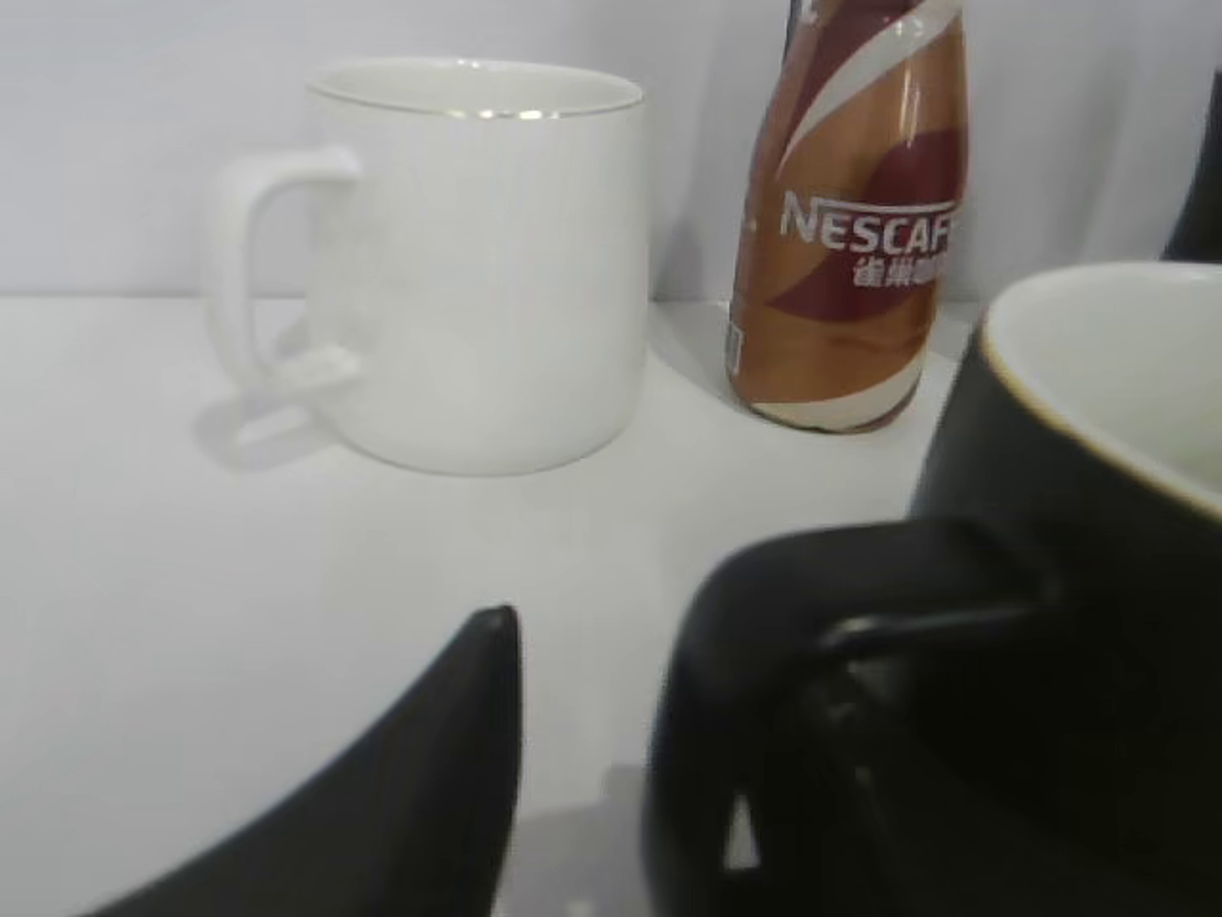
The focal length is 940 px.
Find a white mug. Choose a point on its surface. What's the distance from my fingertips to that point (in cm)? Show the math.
Where the fingertips would meet: pixel (632, 704), depth ≈ 12.0 cm
White mug: pixel (478, 304), depth ≈ 21.1 cm
Ahead = object depth − fingertip depth = 21.1 − 12.0 = 9.1 cm
Right of the fingertips ≈ -3.3 cm
Down from the fingertips ≈ -6.3 cm
Straight-line distance = √(ahead² + right² + down²) = √(9.1² + (-3.3)² + (-6.3)²) = 11.5 cm
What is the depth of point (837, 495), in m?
0.232
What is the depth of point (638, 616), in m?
0.187
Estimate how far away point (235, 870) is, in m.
0.066
